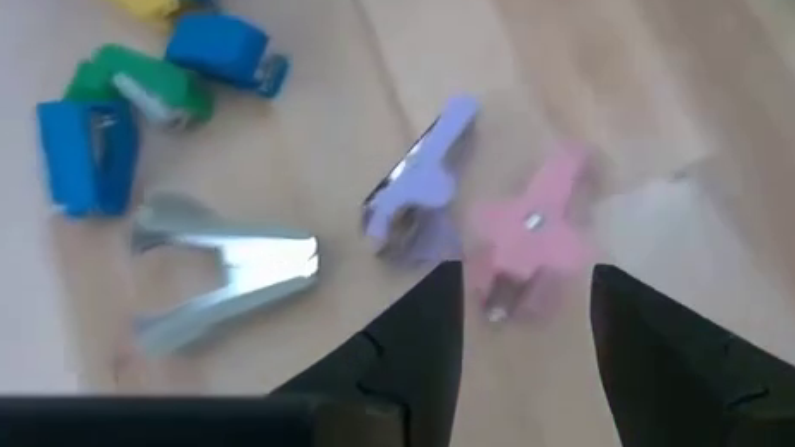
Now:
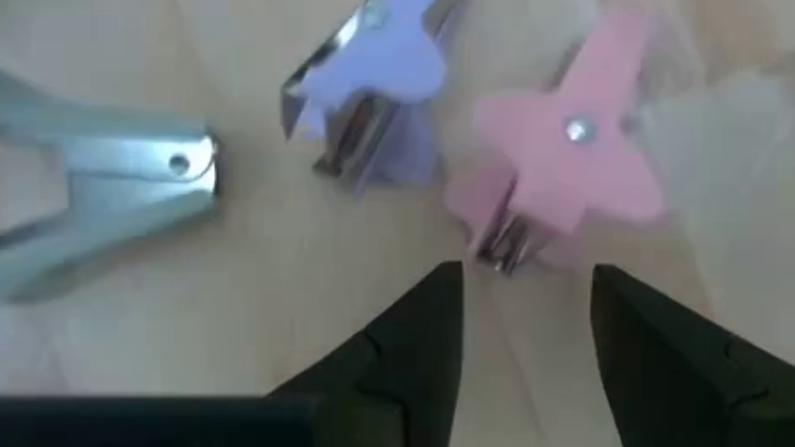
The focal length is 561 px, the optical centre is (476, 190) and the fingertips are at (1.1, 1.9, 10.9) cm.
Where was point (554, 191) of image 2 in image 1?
[519, 255]
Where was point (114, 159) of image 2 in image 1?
[252, 254]
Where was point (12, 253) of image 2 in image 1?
[188, 316]
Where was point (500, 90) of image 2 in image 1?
[488, 198]
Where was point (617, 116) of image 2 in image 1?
[561, 209]
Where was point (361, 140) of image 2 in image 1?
[406, 236]
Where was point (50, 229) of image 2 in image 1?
[211, 301]
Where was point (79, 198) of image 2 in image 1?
[230, 281]
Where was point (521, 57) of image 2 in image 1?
[510, 179]
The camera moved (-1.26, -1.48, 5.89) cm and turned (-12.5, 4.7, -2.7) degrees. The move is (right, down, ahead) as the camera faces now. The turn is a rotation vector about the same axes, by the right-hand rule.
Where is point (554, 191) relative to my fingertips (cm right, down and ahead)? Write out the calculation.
In image 1: (519, 255)
Lens distortion: small
With the camera's turn undone = (519, 255) rotated by (12.5, -4.7, 2.7) degrees = (472, 133)
Disparity in x = 472 - 554 = -82 px
Pixels from centre = 472 - 476 = -4 px
Depth = (focal length · move right - pixels from centre · move ahead) / disparity = (561 · (-1.26) - (-4) · 5.89) / (-82) = (-706.86 - (-23.56)) / (-82) = -683.3 / (-82) = 8.3 cm
Right of the camera = (x - centre x) · depth / focal length = (554 - 476) · 8.3 / 561 = 1.2 cm
Down from the camera = (y - centre y) · depth / focal length = (191 - 190) · 8.3 / 561 = 0.0 cm
From the fingertips = (right, down, depth) - fingertips = (1.2, 0.0, 8.3) - (1.1, 1.9, 10.9) = (0.1, -1.9, -2.6) cm
Between the fingers? no
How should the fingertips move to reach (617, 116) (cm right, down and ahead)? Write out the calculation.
In image 1: (561, 209)
Lens distortion: small
With the camera's turn undone = (561, 209) rotated by (12.5, -4.7, 2.7) degrees = (517, 89)
Disparity in x = 517 - 617 = -100 px
Pixels from centre = 517 - 476 = 41 px
Depth = (focal length · move right - pixels from centre · move ahead) / disparity = (561 · (-1.26) - 41 · 5.89) / (-100) = (-706.86 - 241.49) / (-100) = -948.35 / (-100) = 9.5 cm
Right of the camera = (x - centre x) · depth / focal length = (617 - 476) · 9.5 / 561 = 2.4 cm
Down from the camera = (y - centre y) · depth / focal length = (116 - 190) · 9.5 / 561 = -1.3 cm
From the fingertips = (right, down, depth) - fingertips = (2.4, -1.3, 9.5) - (1.1, 1.9, 10.9) = (1.3, -3.2, -1.4) cm
Between the fingers? no
